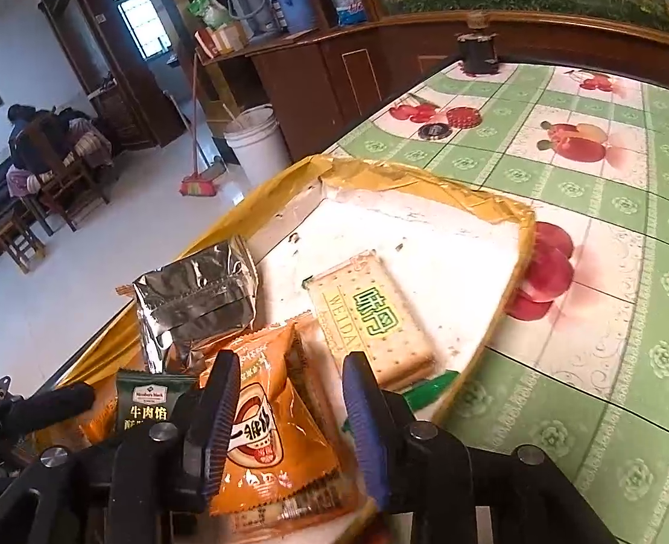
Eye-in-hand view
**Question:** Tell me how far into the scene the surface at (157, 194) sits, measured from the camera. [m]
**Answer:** 2.42 m

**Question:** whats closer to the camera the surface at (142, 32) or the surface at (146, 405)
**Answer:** the surface at (146, 405)

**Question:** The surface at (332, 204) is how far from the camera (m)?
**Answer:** 0.31 m

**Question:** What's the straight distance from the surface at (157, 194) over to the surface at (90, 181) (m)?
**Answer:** 0.87 m

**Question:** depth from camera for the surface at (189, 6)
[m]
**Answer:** 1.47 m

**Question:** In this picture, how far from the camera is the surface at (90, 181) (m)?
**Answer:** 2.63 m

